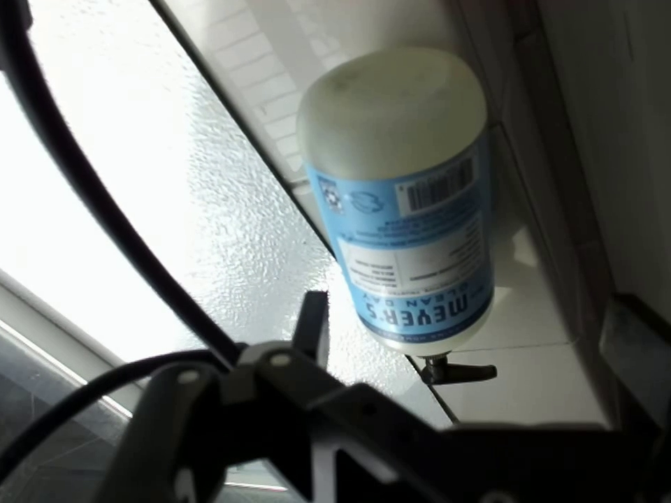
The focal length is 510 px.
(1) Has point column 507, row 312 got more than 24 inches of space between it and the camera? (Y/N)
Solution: N
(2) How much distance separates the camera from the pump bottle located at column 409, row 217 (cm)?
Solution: 16.7 centimetres
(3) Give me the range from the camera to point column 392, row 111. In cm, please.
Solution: 15.9 centimetres
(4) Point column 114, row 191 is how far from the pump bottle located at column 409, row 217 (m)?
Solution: 0.205 metres
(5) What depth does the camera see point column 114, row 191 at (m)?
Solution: 0.304 metres
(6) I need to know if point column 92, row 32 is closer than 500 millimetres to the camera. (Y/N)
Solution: Y
